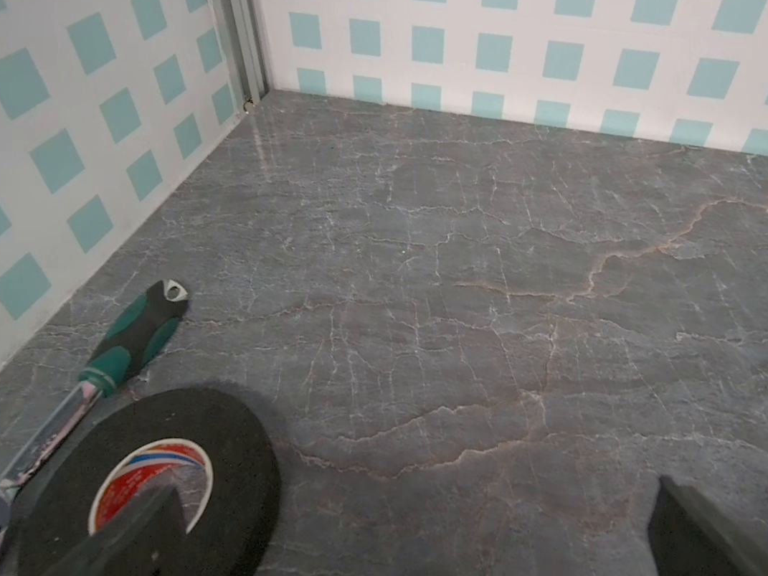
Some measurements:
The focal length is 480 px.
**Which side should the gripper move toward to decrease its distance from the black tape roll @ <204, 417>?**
left

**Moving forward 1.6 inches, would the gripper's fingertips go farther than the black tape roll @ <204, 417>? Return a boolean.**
false

